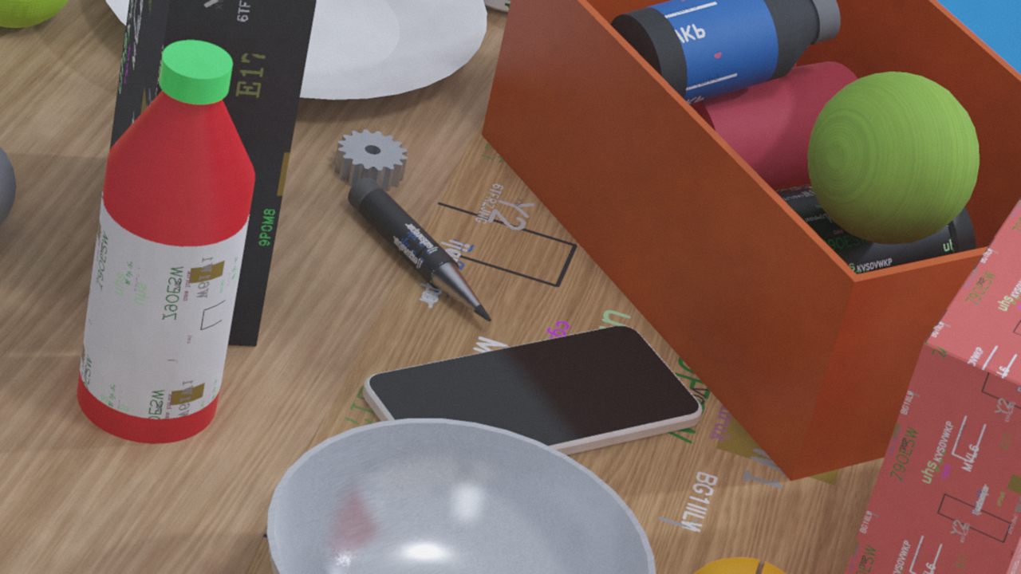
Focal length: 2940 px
### distance from camera to the phone at <547, 391> (metres)?
1.41 m.

### Does the bottle at <726, 41> appear deeper in the image than pixel <345, 470>?
Yes.

### Looking at this photo, what's the depth of the gear at <370, 159> (metres)?
1.53 m.

### Please tell me the depth of the marker at <412, 242> as seen from the camera. I need it in metres.
1.48 m.

